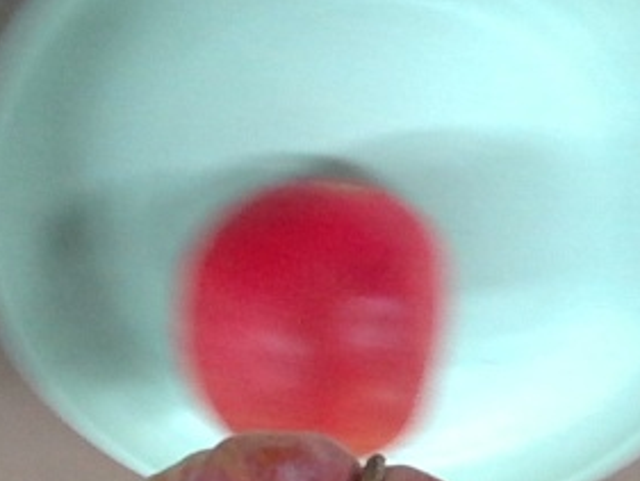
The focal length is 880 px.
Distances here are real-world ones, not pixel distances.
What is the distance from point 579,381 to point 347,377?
0.106 m

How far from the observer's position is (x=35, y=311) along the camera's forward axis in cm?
27.0

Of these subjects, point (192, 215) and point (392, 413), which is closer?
point (392, 413)

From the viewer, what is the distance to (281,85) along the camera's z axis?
0.246m

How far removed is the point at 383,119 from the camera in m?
0.251

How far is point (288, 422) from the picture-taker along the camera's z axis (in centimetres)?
23.0

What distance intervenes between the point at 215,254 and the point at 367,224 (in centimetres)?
4.2

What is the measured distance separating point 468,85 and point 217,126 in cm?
7.0

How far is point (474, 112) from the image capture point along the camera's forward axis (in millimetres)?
249

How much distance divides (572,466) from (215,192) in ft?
0.519

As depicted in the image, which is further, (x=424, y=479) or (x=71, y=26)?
(x=71, y=26)

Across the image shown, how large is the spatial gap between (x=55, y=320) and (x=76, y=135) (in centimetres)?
6.1

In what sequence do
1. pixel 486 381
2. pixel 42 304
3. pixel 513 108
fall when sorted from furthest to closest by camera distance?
pixel 486 381 → pixel 42 304 → pixel 513 108

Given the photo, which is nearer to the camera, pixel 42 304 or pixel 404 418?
pixel 404 418

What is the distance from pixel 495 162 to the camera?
10.12 inches

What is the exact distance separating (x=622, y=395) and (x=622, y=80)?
4.36 inches

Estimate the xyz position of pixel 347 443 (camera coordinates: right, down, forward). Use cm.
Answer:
(0.7, 5.5, 23.4)

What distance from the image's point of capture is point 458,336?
0.951ft

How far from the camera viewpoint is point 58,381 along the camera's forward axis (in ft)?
0.923

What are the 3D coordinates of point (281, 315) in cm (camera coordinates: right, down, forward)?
(-1.0, 2.0, 22.7)

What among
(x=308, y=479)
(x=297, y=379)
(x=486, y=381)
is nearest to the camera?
(x=308, y=479)

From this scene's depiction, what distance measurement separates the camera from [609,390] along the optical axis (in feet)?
0.963

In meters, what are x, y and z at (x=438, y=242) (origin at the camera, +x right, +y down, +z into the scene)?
(0.036, 0.001, 0.271)
